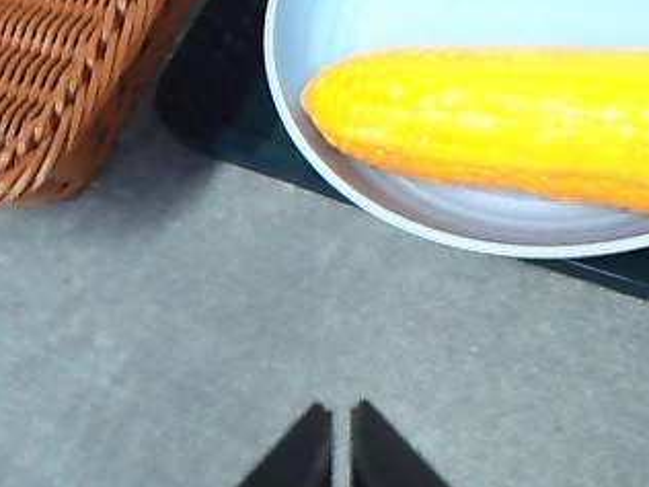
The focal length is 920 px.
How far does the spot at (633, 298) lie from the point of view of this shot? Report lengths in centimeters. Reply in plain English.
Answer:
The range from the camera to the spot at (633, 298) is 27.8 centimeters.
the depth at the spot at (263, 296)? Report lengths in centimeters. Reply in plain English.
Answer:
From the lens, the spot at (263, 296) is about 31.1 centimeters away.
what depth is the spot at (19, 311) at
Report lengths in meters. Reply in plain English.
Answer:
The distance between the lens and the spot at (19, 311) is 0.335 meters.
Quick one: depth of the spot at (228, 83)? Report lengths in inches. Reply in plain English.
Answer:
The depth of the spot at (228, 83) is 13.8 inches.
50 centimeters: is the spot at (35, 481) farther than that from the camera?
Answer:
nope
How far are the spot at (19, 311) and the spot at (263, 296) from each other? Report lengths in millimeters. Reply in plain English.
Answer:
The direct distance between the spot at (19, 311) and the spot at (263, 296) works out to 92 millimeters.
